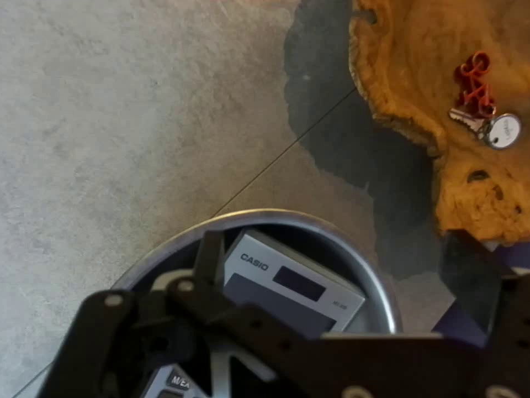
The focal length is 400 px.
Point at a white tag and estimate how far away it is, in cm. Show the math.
Pixel: (505, 129)
Opposite edges: (497, 148), (511, 114)
Size in the image = √((511 - 497)² + (148 - 114)²) = 37 px
True size ≈ 3.1 cm
Distance from the camera = focal length · true size / size in the image = 400 · 3.1 / 37 = 33.5 cm
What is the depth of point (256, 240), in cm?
20.9
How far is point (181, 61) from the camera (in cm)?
25.2
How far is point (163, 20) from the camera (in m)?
0.245
